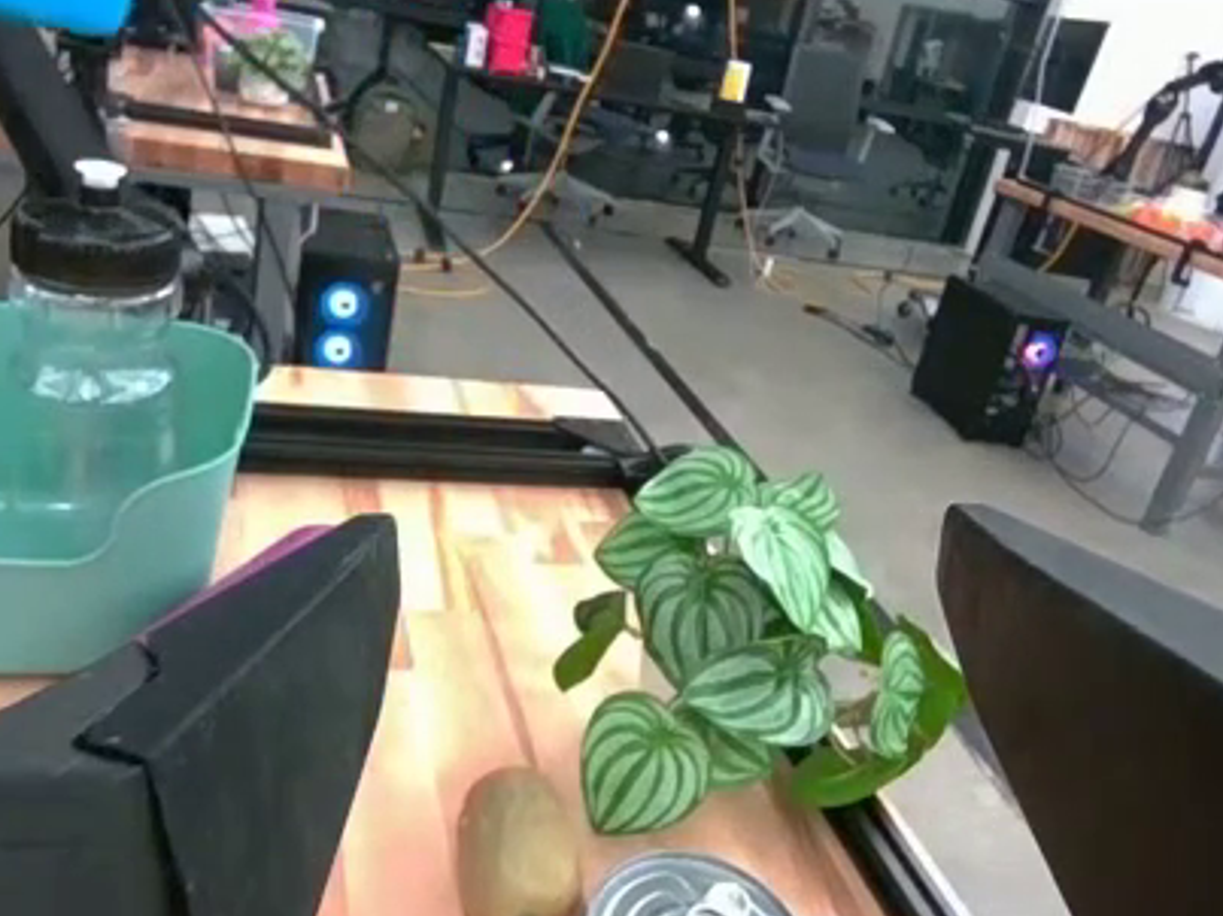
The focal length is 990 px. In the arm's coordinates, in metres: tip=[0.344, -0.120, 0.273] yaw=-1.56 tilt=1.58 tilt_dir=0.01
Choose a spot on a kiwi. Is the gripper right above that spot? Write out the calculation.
Kiwi: pixel (517, 850)
Spot straight below the gripper: below the picture
Error right in the picture ~ 0.000 m
Error up in the picture ~ 0.200 m
Picture right, in the arm's axes = (cos(yaw), sin(yaw)) = (cos(-1.56), sin(-1.56)) = (0.011, -1.000)
Picture up, in the arm's axes = (-sin(yaw), cos(yaw)) = (1.000, 0.011)
Move = error right * picture right + error up * picture up = 0.000 * (0.011, -1.000) + 0.200 * (1.000, 0.011) = (0.200, 0.002) m
New position = tip + move = (0.344, -0.120) + (0.200, 0.002) = (0.544, -0.118) m
Length of the move = sqrt(0.200**2 + 0.002**2) = 0.200 m
Lined up (within 0.02 m)? 0.200 >= 0.02, so no
